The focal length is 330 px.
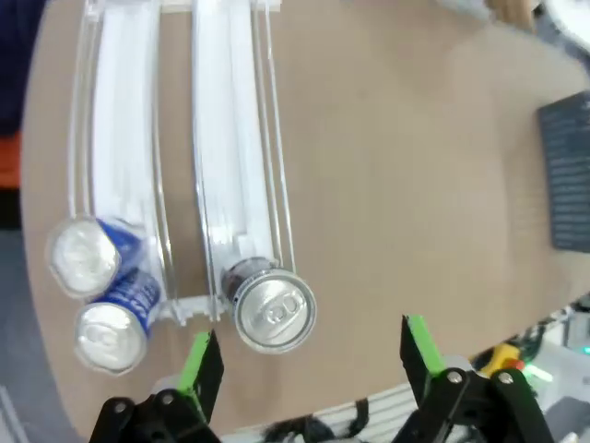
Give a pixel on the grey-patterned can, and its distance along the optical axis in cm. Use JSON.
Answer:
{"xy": [275, 309], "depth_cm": 21.2}

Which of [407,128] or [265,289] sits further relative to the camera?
[407,128]

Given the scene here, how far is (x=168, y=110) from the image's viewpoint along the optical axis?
0.327 m

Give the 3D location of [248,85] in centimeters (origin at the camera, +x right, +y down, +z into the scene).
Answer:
(-5.3, -15.8, 35.1)

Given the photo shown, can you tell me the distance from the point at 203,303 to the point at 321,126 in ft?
0.779

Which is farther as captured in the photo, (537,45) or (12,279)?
(12,279)

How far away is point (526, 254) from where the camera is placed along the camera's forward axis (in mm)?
483

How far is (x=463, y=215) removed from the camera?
0.438 meters

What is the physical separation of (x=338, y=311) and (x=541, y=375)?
0.657 m

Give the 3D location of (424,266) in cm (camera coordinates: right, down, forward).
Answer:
(16.9, 5.2, 41.8)

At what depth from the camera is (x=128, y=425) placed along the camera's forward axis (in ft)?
0.215

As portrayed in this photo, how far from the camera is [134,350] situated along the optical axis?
0.622 ft

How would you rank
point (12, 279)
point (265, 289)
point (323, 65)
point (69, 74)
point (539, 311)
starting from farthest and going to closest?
point (12, 279), point (539, 311), point (323, 65), point (69, 74), point (265, 289)

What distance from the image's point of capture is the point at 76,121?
29.8cm

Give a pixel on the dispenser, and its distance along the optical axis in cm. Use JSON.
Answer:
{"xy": [230, 165], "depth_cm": 34.3}

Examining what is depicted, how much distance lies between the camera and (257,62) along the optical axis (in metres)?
0.358

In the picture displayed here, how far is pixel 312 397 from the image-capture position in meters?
0.376

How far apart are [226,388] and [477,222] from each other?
0.407 meters

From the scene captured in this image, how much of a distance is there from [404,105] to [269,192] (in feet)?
0.720
